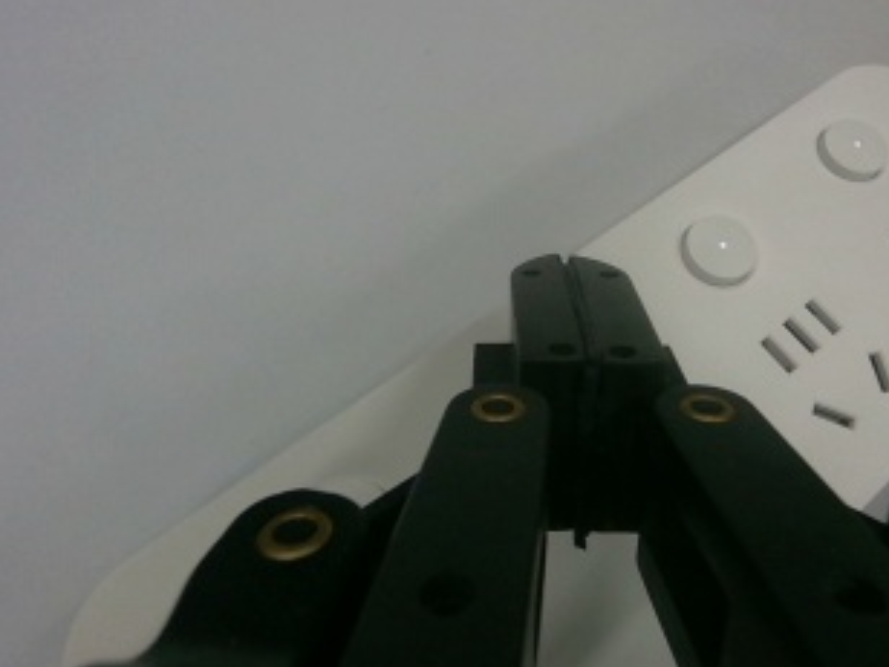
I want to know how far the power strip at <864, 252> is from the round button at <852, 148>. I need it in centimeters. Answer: 2.4
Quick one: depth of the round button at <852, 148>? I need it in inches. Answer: 5.3
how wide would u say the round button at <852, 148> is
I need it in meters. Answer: 0.014
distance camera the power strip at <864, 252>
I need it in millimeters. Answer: 126
